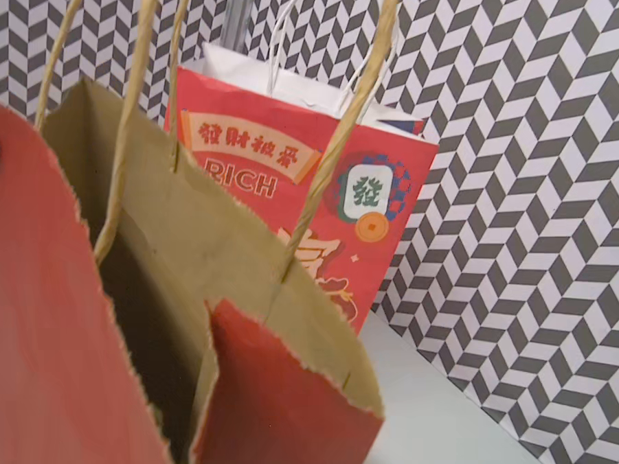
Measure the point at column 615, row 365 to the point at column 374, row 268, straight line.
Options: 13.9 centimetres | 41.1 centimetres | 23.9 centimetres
23.9 centimetres
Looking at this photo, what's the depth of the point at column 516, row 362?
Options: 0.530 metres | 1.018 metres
0.530 metres
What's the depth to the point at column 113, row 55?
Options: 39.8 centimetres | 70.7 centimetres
70.7 centimetres
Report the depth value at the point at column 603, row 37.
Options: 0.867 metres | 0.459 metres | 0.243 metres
0.459 metres
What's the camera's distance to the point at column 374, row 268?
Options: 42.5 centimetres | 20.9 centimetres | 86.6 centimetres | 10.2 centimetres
42.5 centimetres
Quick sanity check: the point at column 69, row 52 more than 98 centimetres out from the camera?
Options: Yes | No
No
